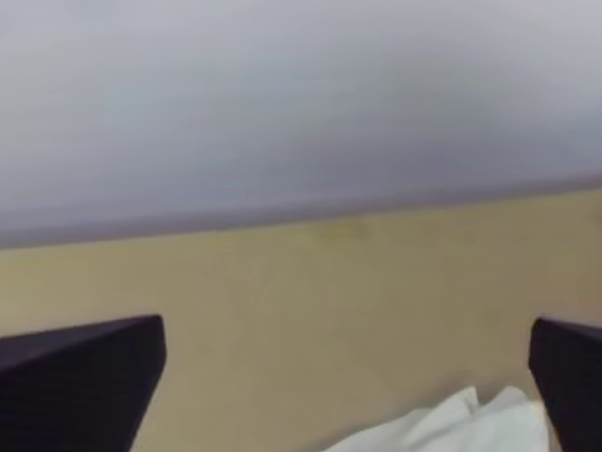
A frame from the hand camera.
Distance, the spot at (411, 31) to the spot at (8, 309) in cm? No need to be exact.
Around 38 cm.
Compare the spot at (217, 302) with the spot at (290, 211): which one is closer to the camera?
The spot at (217, 302).
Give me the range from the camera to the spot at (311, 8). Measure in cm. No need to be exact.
Around 41 cm.
